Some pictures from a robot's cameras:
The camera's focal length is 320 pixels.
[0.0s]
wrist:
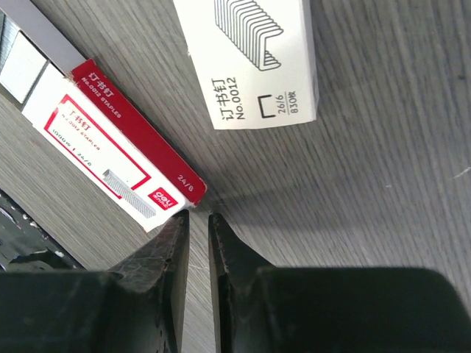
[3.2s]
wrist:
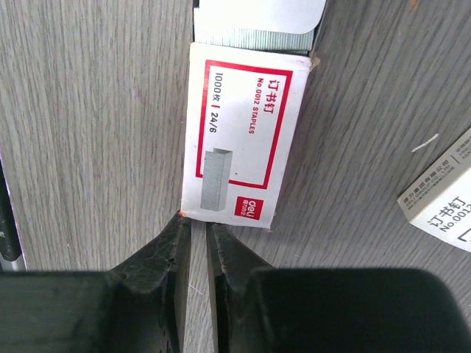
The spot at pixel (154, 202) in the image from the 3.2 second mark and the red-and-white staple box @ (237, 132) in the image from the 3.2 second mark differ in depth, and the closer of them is the red-and-white staple box @ (237, 132) in the image from the 3.2 second mark.
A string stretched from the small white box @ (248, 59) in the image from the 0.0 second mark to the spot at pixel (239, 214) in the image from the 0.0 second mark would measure 8.0 centimetres.
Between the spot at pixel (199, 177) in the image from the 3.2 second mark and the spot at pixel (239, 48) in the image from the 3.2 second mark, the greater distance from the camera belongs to the spot at pixel (199, 177) in the image from the 3.2 second mark.
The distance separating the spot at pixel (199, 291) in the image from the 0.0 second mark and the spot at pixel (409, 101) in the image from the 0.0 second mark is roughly 16.4 centimetres.
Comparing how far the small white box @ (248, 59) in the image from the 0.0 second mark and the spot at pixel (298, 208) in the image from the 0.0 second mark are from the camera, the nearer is the small white box @ (248, 59) in the image from the 0.0 second mark.
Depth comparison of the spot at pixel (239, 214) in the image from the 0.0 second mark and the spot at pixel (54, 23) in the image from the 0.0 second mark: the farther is the spot at pixel (239, 214) in the image from the 0.0 second mark.
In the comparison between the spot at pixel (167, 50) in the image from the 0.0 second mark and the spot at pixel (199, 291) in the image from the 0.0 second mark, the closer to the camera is the spot at pixel (167, 50) in the image from the 0.0 second mark.
